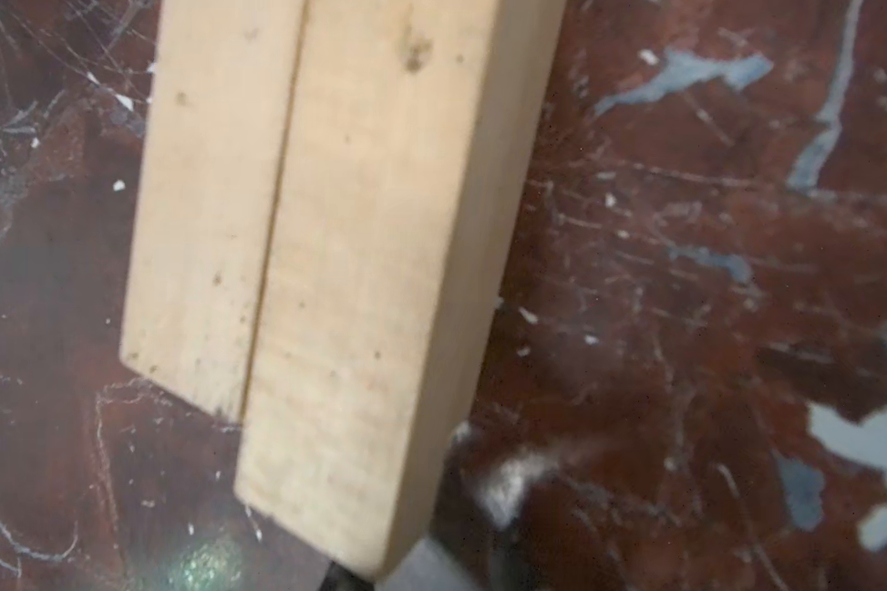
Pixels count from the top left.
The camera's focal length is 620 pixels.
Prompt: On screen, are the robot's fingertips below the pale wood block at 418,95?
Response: Yes

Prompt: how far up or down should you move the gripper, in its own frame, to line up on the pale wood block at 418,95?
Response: Up by 2.6 inches

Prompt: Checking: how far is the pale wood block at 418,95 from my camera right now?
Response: 2.8 inches

